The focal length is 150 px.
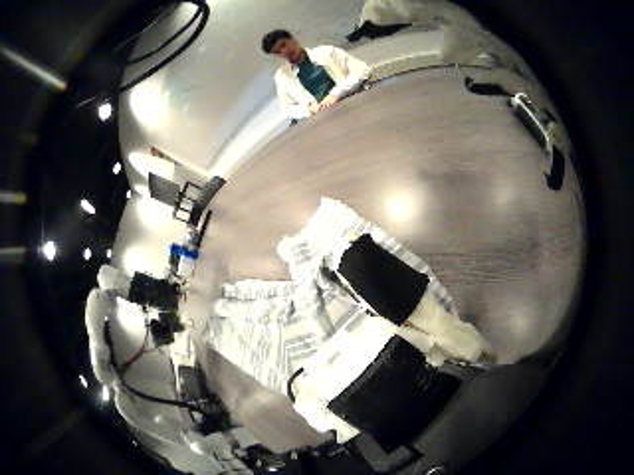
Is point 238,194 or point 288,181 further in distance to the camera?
point 238,194

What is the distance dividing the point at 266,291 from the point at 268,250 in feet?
0.35

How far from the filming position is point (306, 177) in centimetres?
37.6

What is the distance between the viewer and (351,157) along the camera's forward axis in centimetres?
29.9

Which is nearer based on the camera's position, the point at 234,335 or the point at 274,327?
the point at 274,327

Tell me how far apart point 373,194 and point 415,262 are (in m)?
0.13

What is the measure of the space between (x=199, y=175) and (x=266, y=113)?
6.586 feet

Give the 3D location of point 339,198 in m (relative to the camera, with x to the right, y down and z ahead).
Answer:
(0.053, -0.067, 0.283)

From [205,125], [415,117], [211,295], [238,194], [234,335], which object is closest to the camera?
[415,117]

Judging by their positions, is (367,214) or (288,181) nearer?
(367,214)

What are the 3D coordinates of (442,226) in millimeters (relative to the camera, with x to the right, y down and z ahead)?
(172, -9, 157)

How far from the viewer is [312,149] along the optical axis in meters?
0.41

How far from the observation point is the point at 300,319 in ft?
0.66

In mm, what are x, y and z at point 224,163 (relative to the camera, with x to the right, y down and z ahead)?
(-1371, -1110, 2013)

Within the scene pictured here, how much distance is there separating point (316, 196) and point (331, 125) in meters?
0.26

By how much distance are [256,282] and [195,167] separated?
2975 millimetres

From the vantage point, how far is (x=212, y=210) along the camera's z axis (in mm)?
1014

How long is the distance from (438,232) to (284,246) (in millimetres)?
254

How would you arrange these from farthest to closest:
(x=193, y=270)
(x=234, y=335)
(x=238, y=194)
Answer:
(x=193, y=270) > (x=238, y=194) > (x=234, y=335)

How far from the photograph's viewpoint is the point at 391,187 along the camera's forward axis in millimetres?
223

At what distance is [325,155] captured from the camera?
35.6 centimetres

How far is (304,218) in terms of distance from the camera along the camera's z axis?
32.8 centimetres

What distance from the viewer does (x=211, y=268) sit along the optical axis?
64.7cm
